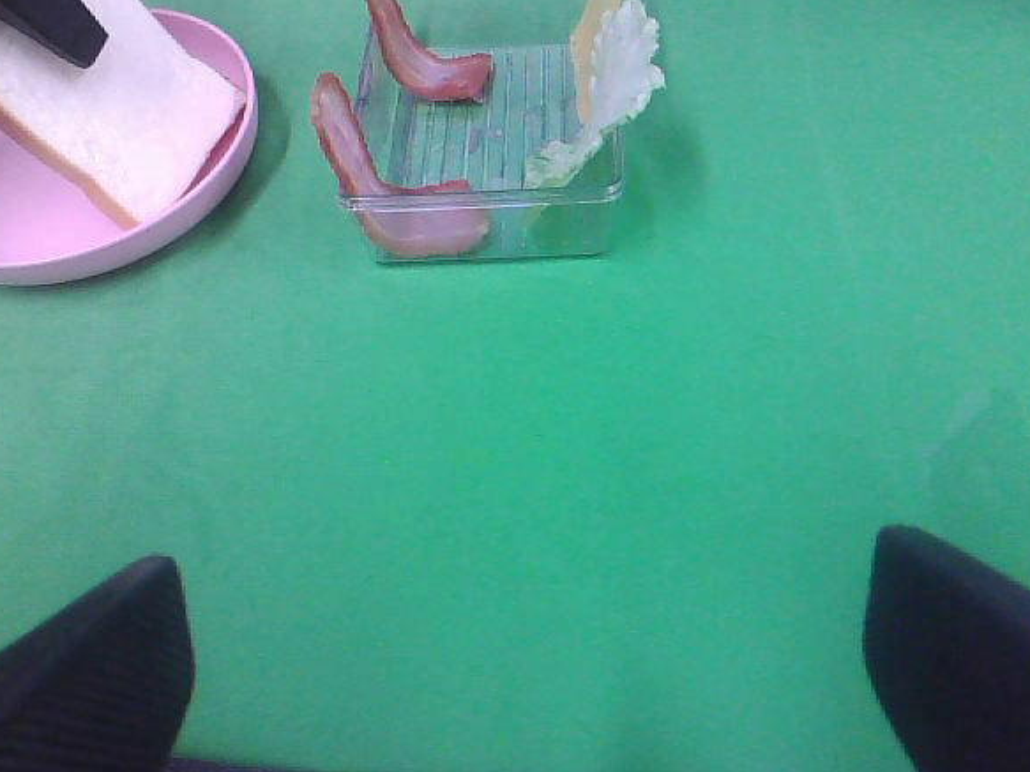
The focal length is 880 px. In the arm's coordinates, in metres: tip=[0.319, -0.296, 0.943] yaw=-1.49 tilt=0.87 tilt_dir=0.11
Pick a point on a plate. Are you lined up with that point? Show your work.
Plate: pixel (23, 228)
Going straight down, the gripper lands at: (521, 763)
Offset right in the picture ≈ -0.258 m
Offset up in the picture ≈ 0.265 m
Picture right, in the arm's axes = (cos(yaw), sin(yaw)) = (cos(-1.49), sin(-1.49)) = (0.081, -0.997)
Picture up, in the arm's axes = (-sin(yaw), cos(yaw)) = (0.997, 0.081)
Move = offset right × picture right + offset up × picture up = -0.258 × (0.081, -0.997) + 0.265 × (0.997, 0.081) = (0.243, 0.279) m
Goal = tip + move = (0.319, -0.296) + (0.243, 0.279) = (0.562, -0.017) m
Distance to move = √(0.243² + 0.279²) = 0.370 m
Lined up (within 0.02 m)? 0.370 ≥ 0.02, so no
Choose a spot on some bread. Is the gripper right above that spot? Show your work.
Bread: pixel (129, 128)
Going straight down, the gripper lands at: (521, 763)
Offset right in the picture ≈ -0.203 m
Offset up in the picture ≈ 0.311 m
Picture right, in the arm's axes = (cos(yaw), sin(yaw)) = (cos(-1.49), sin(-1.49)) = (0.081, -0.997)
Picture up, in the arm's axes = (-sin(yaw), cos(yaw)) = (0.997, 0.081)
Move = offset right × picture right + offset up × picture up = -0.203 × (0.081, -0.997) + 0.311 × (0.997, 0.081) = (0.294, 0.228) m
Goal = tip + move = (0.319, -0.296) + (0.294, 0.228) = (0.613, -0.068) m
Distance to move = √(0.294² + 0.228²) = 0.372 m
Lined up (within 0.02 m)? 0.372 ≥ 0.02, so no
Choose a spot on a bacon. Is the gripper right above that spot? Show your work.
Bacon: pixel (435, 78)
Going straight down, the gripper lands at: (521, 763)
Offset right in the picture ≈ -0.045 m
Offset up in the picture ≈ 0.362 m
Picture right, in the arm's axes = (cos(yaw), sin(yaw)) = (cos(-1.49), sin(-1.49)) = (0.081, -0.997)
Picture up, in the arm's axes = (-sin(yaw), cos(yaw)) = (0.997, 0.081)
Move = offset right × picture right + offset up × picture up = -0.045 × (0.081, -0.997) + 0.362 × (0.997, 0.081) = (0.357, 0.074) m
Goal = tip + move = (0.319, -0.296) + (0.357, 0.074) = (0.676, -0.222) m
Distance to move = √(0.357² + 0.074²) = 0.365 m
Lined up (within 0.02 m)? 0.365 ≥ 0.02, so no
